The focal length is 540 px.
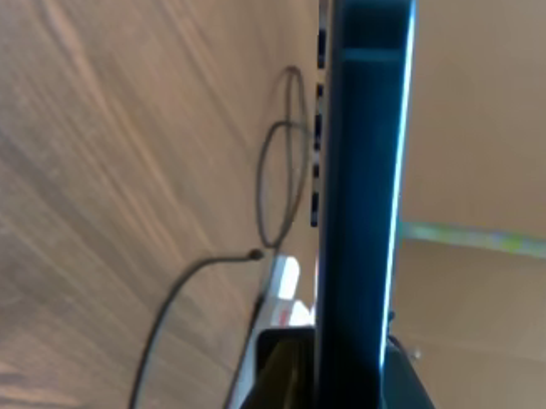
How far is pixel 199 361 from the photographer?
524mm

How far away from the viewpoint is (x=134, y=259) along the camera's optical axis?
396 mm

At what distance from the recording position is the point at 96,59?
1.070ft

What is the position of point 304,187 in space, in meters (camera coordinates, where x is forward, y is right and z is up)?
(0.780, 0.047, 0.024)

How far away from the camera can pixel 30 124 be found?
0.288 meters

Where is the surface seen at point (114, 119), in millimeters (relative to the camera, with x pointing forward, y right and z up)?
(352, -100, 54)

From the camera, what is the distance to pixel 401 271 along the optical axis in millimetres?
1123

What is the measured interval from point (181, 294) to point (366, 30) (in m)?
0.435

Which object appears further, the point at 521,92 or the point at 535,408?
the point at 535,408

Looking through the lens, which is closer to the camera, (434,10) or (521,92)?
(434,10)

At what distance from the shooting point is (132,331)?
407 mm

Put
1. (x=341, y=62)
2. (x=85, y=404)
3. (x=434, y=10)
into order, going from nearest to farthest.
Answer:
(x=341, y=62)
(x=85, y=404)
(x=434, y=10)

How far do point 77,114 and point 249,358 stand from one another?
410mm

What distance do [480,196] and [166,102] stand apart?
72.8 cm

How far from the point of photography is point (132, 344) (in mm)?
410

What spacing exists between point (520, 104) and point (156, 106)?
57.6 centimetres

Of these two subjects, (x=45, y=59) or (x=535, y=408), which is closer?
(x=45, y=59)

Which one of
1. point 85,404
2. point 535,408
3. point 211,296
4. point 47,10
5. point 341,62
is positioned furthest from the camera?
point 535,408

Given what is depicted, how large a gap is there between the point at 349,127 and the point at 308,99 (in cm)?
69.5

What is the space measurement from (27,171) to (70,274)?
7.4 centimetres

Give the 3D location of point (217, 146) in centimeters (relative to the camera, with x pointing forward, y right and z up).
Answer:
(49.9, -4.9, 5.4)

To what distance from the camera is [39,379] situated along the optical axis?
32.2cm

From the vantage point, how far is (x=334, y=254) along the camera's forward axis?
68 millimetres
